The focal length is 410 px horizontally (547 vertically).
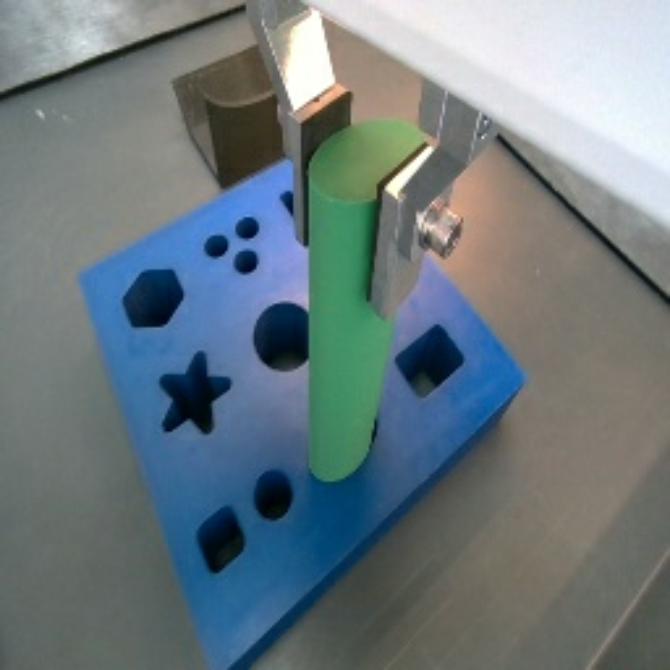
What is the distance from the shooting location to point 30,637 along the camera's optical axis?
0.806 ft

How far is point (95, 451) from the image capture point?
0.30 meters

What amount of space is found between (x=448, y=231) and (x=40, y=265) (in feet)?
1.27

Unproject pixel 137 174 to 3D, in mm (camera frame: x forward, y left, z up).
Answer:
(421, 196, 127)

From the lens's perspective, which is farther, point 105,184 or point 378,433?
point 105,184

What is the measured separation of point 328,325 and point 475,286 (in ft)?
0.82

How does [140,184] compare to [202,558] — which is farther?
[140,184]

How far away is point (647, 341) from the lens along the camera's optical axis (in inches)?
13.85

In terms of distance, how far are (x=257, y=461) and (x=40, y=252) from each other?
28.1cm

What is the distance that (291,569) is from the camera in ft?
0.72

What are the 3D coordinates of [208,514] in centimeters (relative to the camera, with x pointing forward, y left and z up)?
(23.0, 6.7, -7.5)

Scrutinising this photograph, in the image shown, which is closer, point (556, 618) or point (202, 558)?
point (202, 558)

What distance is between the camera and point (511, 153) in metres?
0.45

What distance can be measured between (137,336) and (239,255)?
8.6cm

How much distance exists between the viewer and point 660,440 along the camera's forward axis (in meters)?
0.31

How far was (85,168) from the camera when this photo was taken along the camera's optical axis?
0.42 m

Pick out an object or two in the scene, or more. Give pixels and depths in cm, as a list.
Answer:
- rod (352,315): 15.5 cm
- star (187,399): 28.5 cm

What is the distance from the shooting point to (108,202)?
0.40 meters
